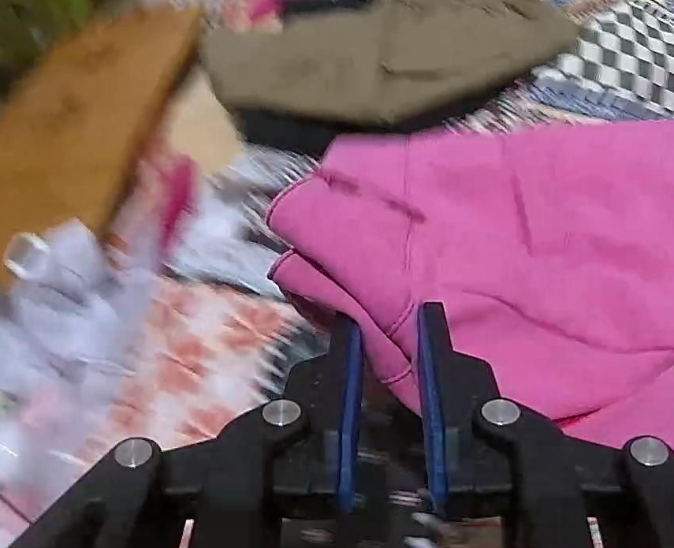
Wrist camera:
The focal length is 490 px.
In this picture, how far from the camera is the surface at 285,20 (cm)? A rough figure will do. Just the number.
50
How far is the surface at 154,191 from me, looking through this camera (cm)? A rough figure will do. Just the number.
43
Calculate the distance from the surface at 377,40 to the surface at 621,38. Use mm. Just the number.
235
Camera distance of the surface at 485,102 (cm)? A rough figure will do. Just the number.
38
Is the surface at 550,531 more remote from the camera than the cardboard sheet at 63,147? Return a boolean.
False
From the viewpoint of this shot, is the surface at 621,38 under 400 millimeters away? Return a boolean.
True
